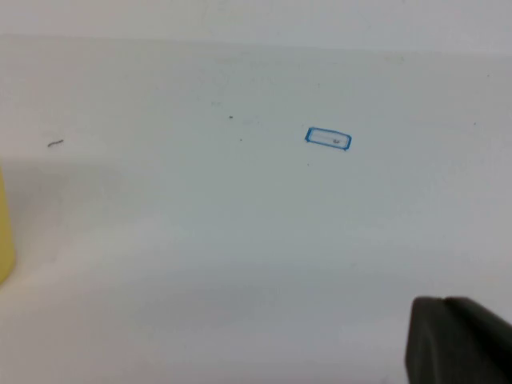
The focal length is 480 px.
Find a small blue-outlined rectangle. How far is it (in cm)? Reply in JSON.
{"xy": [334, 139], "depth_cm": 40.4}
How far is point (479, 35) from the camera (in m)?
0.545
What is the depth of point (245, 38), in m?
0.520
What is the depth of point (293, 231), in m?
0.327
